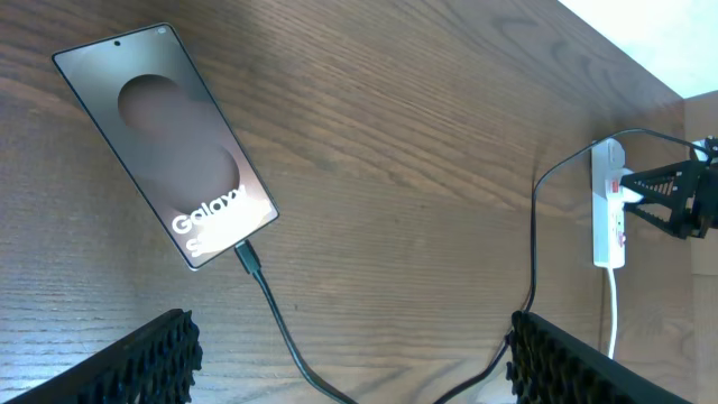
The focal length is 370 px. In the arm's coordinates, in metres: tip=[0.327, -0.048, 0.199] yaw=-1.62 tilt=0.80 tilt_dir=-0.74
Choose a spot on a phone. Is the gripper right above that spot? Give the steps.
Phone: at (130, 74)
Where the gripper would land: (204, 277)
Error right in the image ≈ -0.058 m
Error up in the image ≈ 0.136 m
Image right, in the arm's axes = (cos(yaw), sin(yaw)) = (cos(-1.62), sin(-1.62)) = (-0.049, -0.999)
Image up, in the arm's axes = (-sin(yaw), cos(yaw)) = (0.999, -0.049)
Move = error right × image right + error up × image up = -0.058 × (-0.049, -0.999) + 0.136 × (0.999, -0.049) = (0.139, 0.051) m
Goal = tip + move = (0.327, -0.048) + (0.139, 0.051) = (0.466, 0.003) m
Distance to move = √(0.139² + 0.051²) = 0.148 m
Lined up (within 0.02 m)? 0.148 ≥ 0.02, so no
